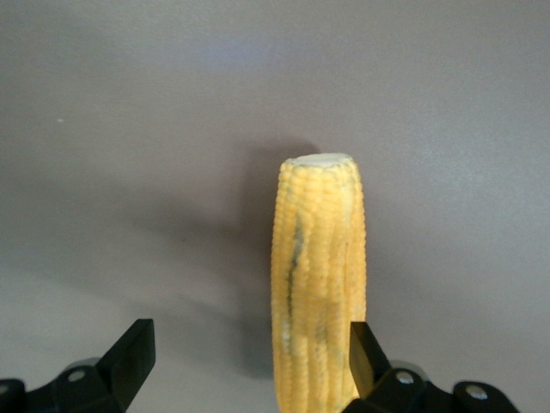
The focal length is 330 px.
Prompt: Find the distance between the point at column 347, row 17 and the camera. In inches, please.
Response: 6.0in

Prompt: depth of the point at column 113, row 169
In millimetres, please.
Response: 160mm

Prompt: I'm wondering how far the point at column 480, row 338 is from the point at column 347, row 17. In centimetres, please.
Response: 21.9cm

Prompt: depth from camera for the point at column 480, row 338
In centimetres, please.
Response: 22.5cm

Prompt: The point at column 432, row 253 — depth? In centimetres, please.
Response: 19.9cm

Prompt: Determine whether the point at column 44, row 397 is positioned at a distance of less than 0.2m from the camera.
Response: yep

